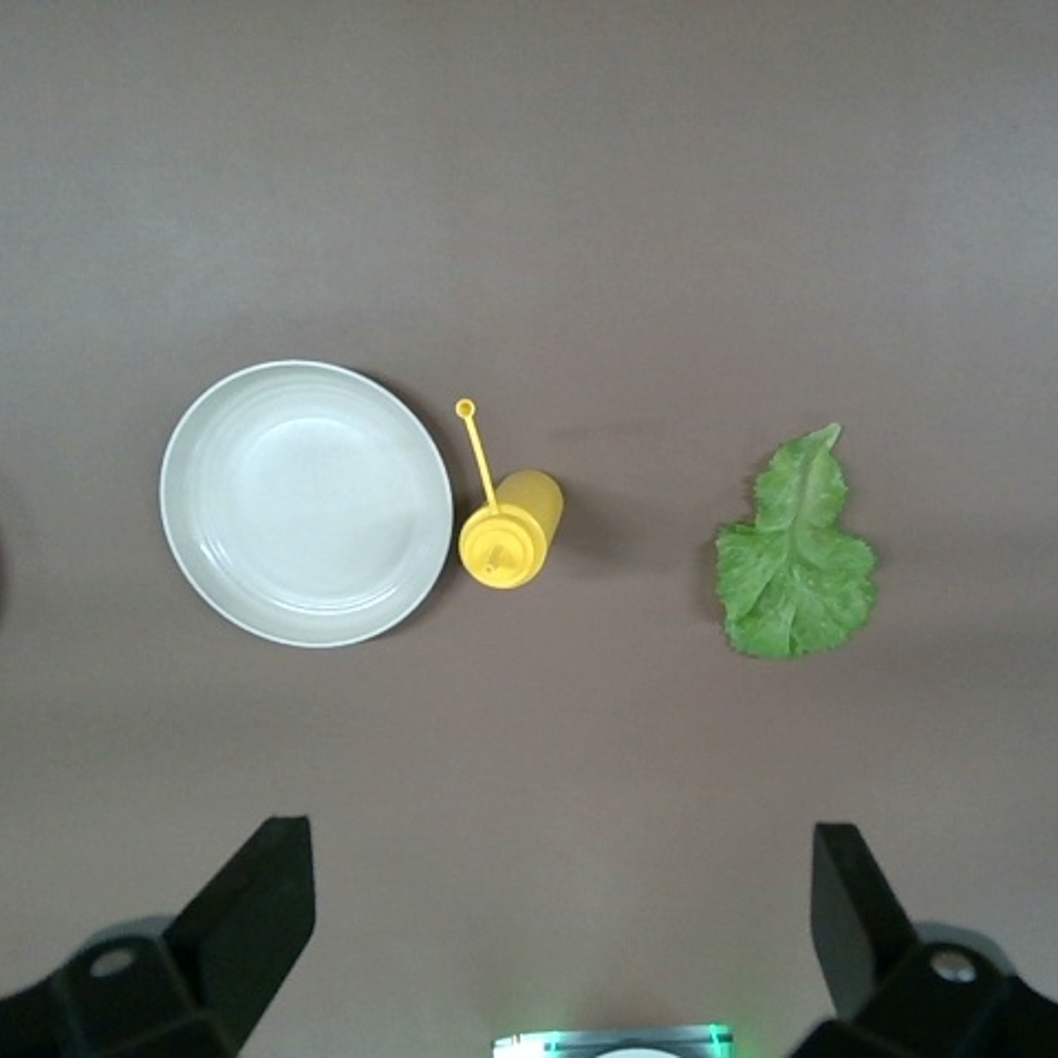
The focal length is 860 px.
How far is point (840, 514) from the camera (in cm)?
60.6
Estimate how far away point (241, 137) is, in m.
0.550
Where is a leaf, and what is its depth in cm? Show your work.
Location: (794, 574)
Endpoints: (767, 469), (815, 650)
Apparent size = sqrt((815 - 767)^2 + (650 - 469)^2) = 187 px
Physical size ≈ 13.7 cm
Depth = focal length * physical size / apparent size = 860 * 13.7 / 187 = 63.0 cm
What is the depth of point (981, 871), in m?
0.667
